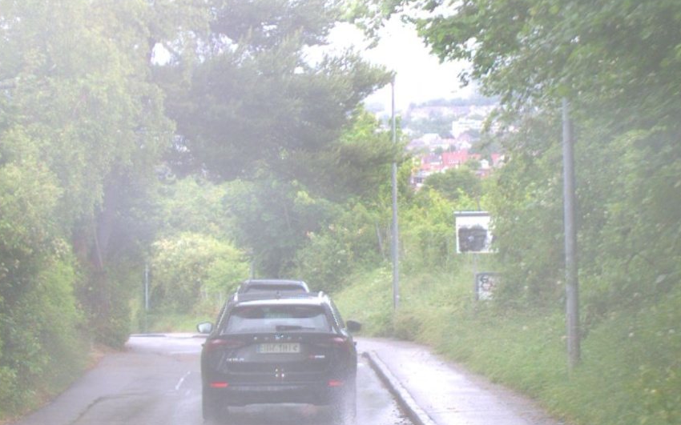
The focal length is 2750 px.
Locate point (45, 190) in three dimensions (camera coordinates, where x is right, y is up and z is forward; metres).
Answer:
(-3.33, 0.24, 30.97)

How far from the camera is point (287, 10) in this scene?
58.9 m

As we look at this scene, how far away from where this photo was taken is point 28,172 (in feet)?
107

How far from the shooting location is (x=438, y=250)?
7743 centimetres

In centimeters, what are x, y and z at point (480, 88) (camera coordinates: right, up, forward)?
(123, 109, 2424)

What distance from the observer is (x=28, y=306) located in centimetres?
3246

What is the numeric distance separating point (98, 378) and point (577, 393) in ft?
38.8

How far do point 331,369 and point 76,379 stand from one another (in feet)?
30.5

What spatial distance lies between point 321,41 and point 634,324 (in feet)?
95.3

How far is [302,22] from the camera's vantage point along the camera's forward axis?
61022 millimetres

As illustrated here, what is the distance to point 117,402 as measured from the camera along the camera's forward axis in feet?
108

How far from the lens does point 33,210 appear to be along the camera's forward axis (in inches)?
1248

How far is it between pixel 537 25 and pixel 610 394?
4384mm

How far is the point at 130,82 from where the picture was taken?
120 ft

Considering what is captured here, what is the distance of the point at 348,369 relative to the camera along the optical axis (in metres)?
29.7

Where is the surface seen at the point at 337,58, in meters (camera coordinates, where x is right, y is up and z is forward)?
(-0.07, 3.31, 59.34)
